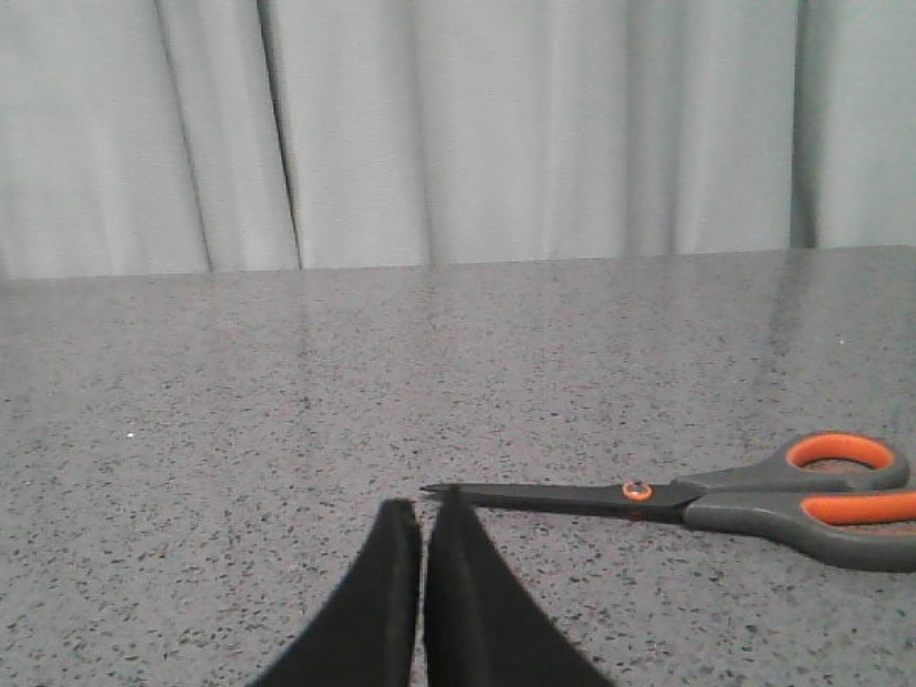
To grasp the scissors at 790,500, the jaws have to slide right.
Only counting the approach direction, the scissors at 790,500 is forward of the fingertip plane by 13.6 cm.
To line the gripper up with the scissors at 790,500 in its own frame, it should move 13.3 cm right and 7.8 cm down.
